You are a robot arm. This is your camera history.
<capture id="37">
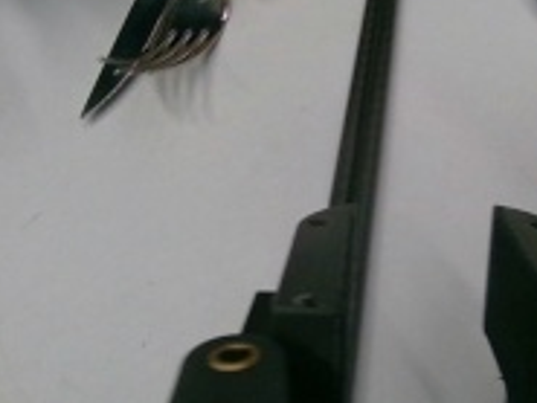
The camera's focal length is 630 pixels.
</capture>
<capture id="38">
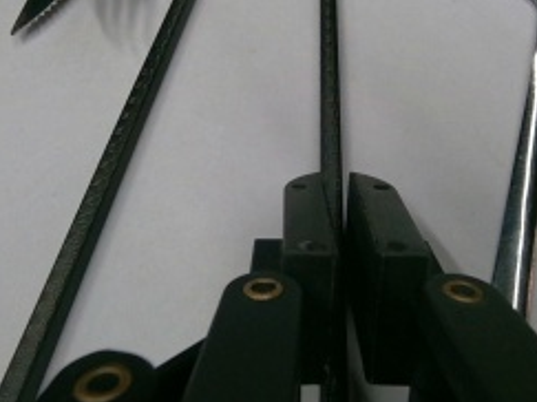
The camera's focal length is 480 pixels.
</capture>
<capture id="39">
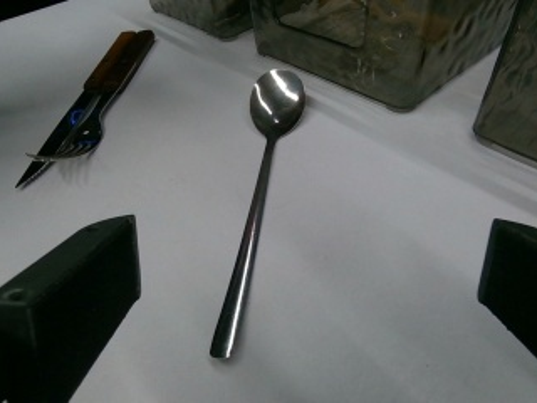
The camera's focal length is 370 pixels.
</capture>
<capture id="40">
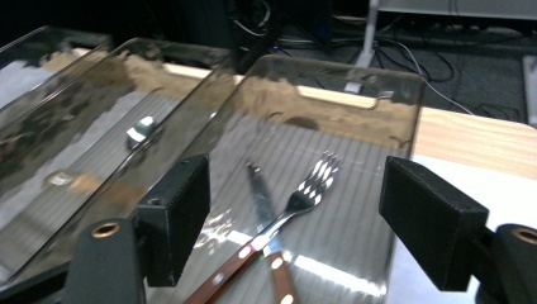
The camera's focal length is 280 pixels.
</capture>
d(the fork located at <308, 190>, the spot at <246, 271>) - 88mm
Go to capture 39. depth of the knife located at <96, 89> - 289mm
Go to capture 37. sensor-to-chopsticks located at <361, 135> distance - 177mm
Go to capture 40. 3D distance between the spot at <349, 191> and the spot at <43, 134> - 324mm
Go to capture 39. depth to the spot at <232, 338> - 141mm
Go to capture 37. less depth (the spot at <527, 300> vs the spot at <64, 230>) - The spot at <527, 300>
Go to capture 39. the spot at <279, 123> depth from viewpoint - 225mm
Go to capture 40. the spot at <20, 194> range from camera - 295mm
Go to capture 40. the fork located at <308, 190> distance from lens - 253mm
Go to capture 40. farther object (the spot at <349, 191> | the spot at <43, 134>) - The spot at <43, 134>
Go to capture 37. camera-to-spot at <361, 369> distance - 143mm
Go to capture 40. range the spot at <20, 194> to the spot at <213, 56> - 256mm
